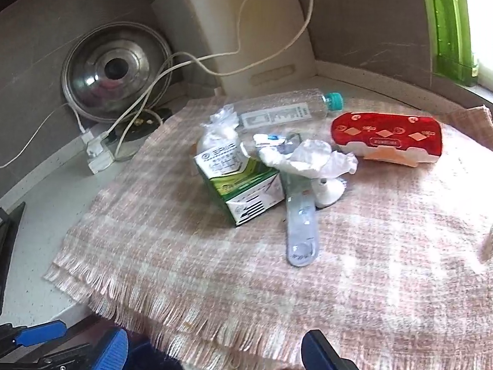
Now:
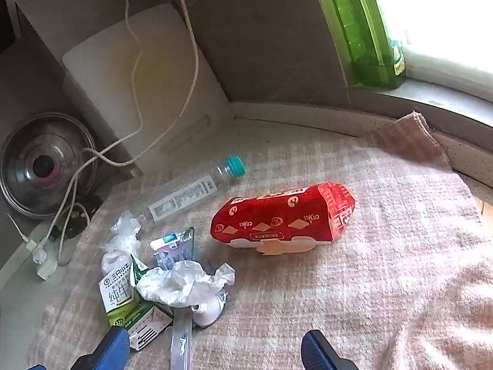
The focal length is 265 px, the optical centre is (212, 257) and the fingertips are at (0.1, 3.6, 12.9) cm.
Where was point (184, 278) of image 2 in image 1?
[311, 155]
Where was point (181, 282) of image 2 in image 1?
[308, 158]
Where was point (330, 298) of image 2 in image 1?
[435, 203]
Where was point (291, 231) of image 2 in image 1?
[410, 141]
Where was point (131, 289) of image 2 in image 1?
[241, 162]
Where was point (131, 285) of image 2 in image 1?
[242, 159]
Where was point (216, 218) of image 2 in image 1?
[337, 121]
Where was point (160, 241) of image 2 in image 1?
[262, 137]
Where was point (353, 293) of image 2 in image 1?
[451, 204]
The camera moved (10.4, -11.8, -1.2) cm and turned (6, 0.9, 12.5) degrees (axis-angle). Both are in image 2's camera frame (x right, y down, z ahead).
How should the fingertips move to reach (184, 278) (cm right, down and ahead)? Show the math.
Match in image 1: (311, 155)
Lens distortion: too large to triangulate
Estimated depth ≈ 26.4 cm
Right of the camera = (x - centre x) × depth / focal length = (184 - 212) × 26.4 / 265 = -2.8 cm
Down from the camera = (y - centre y) × depth / focal length = (278 - 257) × 26.4 / 265 = 2.1 cm
From the fingertips = (right, down, depth) - fingertips = (-2.8, 2.1, 26.4) - (0.1, 3.6, 12.9) = (-2.9, -1.5, 13.5) cm
Would the fingertips close on that exact spot? no
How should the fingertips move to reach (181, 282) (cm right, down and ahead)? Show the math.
Match in image 1: (308, 158)
Lens distortion: too large to triangulate
Estimated depth ≈ 26.4 cm
Right of the camera = (x - centre x) × depth / focal length = (181 - 212) × 26.4 / 265 = -3.1 cm
Down from the camera = (y - centre y) × depth / focal length = (282 - 257) × 26.4 / 265 = 2.5 cm
From the fingertips = (right, down, depth) - fingertips = (-3.1, 2.5, 26.4) - (0.1, 3.6, 12.9) = (-3.2, -1.1, 13.5) cm
Would the fingertips close on that exact spot? no
